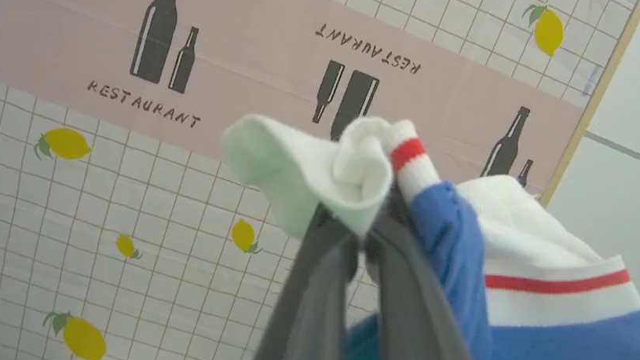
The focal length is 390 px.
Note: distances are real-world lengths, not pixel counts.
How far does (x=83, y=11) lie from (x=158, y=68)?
0.453 ft

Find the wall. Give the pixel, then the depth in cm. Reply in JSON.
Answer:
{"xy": [82, 28], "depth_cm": 59.1}

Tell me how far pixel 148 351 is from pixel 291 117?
21.30 inches

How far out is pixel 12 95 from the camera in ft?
1.93

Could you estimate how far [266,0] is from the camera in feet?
1.89

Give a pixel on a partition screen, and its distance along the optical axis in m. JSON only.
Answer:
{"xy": [42, 202], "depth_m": 0.699}

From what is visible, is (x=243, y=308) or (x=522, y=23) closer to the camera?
(x=522, y=23)

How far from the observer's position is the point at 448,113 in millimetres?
615

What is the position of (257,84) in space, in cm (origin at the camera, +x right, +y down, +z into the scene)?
(-10.0, -15.5, 61.6)

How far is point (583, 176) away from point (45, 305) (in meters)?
1.13

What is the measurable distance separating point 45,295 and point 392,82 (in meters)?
0.75

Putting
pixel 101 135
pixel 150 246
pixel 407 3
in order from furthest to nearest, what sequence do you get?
pixel 150 246, pixel 101 135, pixel 407 3

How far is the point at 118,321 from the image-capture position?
77.0 cm

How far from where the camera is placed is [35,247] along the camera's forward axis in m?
0.73

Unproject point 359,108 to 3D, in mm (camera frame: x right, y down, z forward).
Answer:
(65, -118, 617)

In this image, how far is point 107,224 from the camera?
70.8 centimetres

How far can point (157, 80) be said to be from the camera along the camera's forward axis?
24.41 inches

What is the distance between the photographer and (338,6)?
22.51 inches

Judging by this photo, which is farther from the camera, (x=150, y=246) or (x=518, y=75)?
(x=150, y=246)
